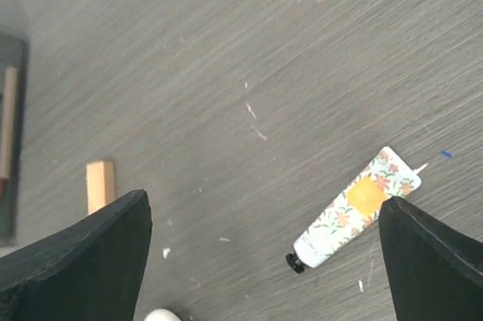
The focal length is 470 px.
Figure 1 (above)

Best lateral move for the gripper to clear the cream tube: left.
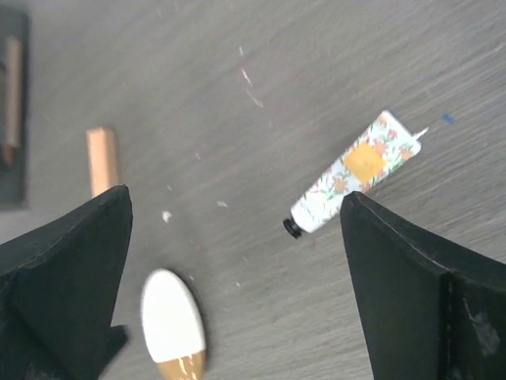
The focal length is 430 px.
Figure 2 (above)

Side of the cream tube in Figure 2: right.
